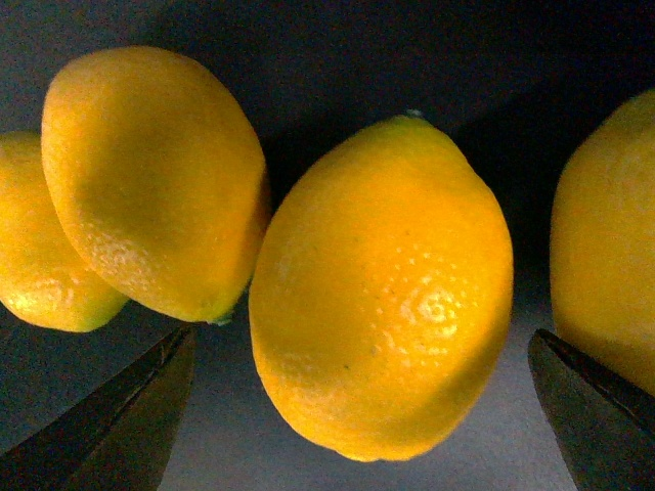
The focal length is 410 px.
Camera-to-lemon at (381, 286) range? A rough figure will do. 80 millimeters
Width of the lemon at (381, 286) greater than 39 millimeters? Yes or no? yes
